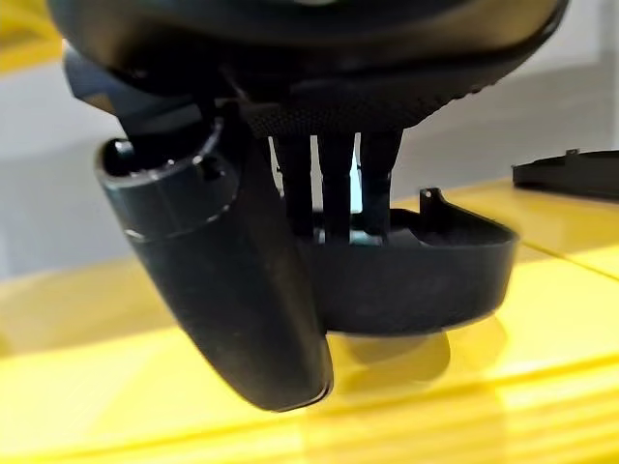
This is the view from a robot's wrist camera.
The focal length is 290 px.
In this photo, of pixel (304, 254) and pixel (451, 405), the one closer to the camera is pixel (304, 254).
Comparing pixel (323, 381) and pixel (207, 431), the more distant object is pixel (207, 431).
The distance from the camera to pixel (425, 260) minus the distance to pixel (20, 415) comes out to -2.6 inches.
